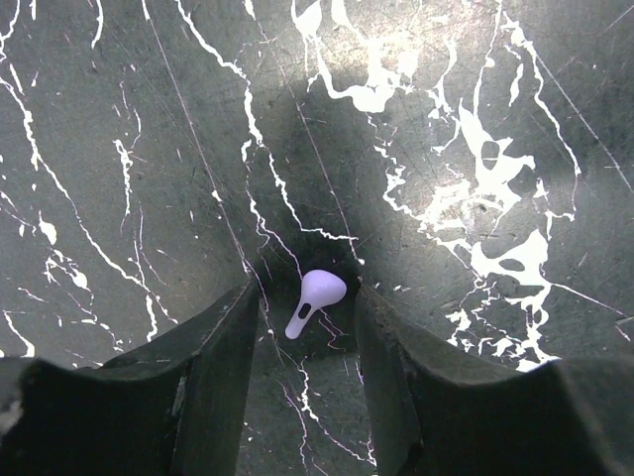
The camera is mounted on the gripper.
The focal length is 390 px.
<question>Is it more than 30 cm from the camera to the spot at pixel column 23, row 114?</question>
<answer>no</answer>
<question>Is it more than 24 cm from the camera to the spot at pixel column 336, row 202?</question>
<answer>no</answer>
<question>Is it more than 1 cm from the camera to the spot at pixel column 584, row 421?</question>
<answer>yes</answer>
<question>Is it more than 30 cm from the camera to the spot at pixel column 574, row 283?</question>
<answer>no</answer>
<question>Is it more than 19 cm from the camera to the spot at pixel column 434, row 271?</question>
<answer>no</answer>
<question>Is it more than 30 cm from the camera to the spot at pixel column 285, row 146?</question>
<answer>no</answer>
